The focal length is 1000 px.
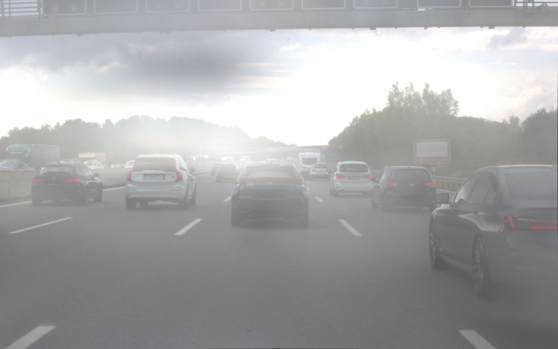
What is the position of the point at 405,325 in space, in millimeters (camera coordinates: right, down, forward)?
(1250, 1496, 9709)

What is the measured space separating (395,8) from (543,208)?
24711mm

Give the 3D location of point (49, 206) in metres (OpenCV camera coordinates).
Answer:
(-7.27, 1.14, 31.84)

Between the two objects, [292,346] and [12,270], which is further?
[12,270]

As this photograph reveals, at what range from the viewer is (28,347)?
829 cm

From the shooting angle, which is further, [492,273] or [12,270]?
[12,270]

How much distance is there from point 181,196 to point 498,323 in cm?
2045

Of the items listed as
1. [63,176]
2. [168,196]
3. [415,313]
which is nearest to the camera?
[415,313]

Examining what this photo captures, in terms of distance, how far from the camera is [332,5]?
3346cm

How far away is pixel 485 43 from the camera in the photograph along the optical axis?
1333 inches

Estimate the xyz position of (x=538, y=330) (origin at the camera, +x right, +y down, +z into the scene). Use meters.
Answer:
(2.44, 1.47, 9.29)

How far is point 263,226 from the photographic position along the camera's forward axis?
70.6 ft

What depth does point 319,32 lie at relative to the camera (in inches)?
1325

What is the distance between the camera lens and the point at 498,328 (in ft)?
31.4

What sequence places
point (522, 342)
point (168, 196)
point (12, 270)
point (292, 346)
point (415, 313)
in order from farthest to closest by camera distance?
1. point (168, 196)
2. point (12, 270)
3. point (415, 313)
4. point (522, 342)
5. point (292, 346)

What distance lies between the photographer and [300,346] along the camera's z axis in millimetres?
8399

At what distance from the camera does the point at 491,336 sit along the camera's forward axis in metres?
9.15

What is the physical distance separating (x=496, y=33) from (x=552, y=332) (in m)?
25.9

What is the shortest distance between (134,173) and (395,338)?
69.6ft

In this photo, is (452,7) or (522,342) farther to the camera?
(452,7)

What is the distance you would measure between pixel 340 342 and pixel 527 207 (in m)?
2.27

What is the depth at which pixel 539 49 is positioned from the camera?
111 feet

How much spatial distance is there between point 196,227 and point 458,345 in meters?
15.7
